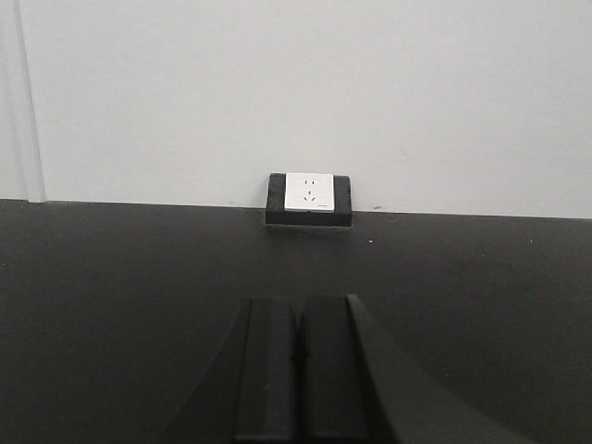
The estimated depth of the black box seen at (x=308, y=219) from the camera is 75.8 cm.
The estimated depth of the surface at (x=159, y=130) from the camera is 81.1 cm.
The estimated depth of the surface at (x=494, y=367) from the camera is 41.6 cm.
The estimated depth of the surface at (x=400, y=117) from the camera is 79.4 cm.
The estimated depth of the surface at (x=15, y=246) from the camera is 64.5 cm.
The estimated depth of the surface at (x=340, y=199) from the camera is 77.3 cm.
